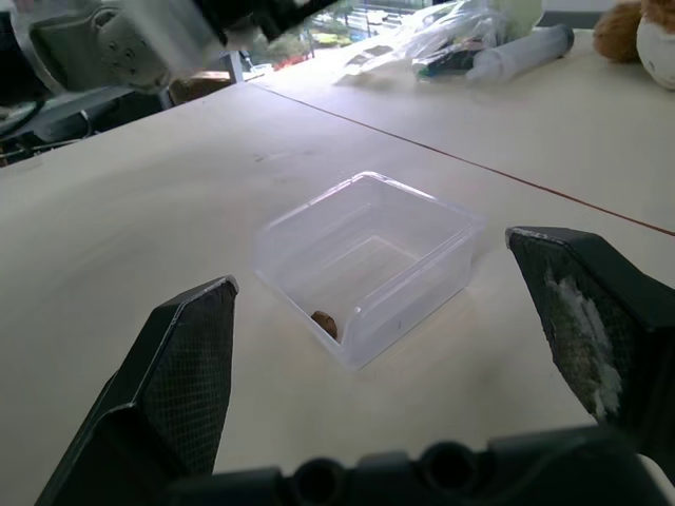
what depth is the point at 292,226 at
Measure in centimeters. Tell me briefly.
The range from the camera to the point at 292,226 is 27.9 cm.
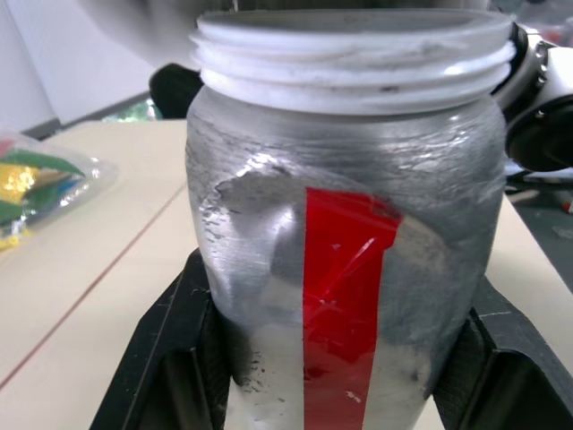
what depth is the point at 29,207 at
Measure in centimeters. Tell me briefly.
The range from the camera to the point at 29,207 is 33.5 cm.
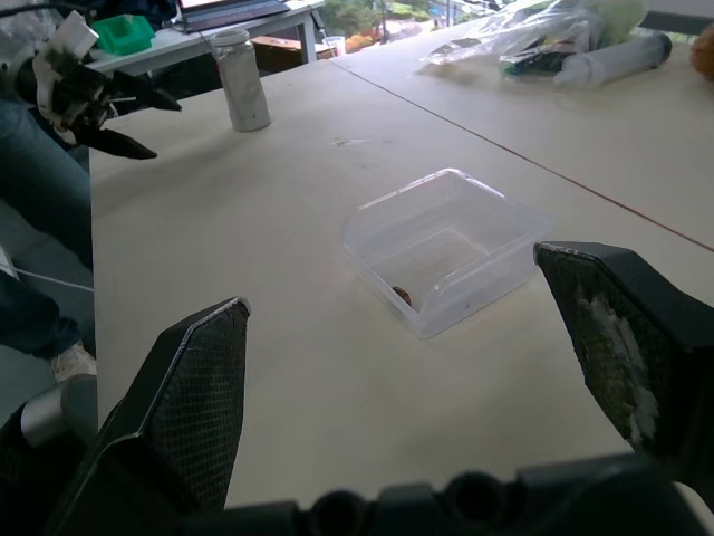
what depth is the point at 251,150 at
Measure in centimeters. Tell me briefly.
The range from the camera to the point at 251,150 is 51.4 cm.
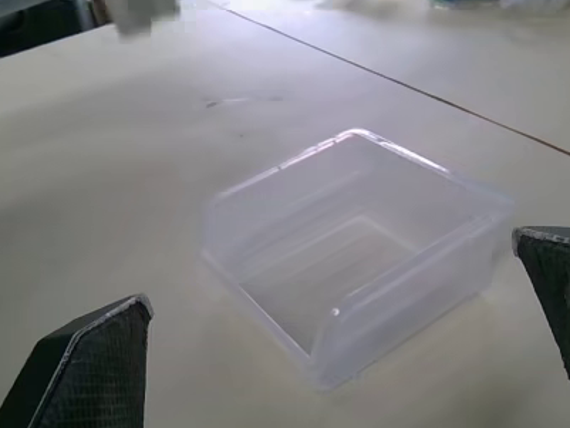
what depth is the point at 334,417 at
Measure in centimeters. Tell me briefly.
The range from the camera to the point at 334,417 is 18.3 cm.
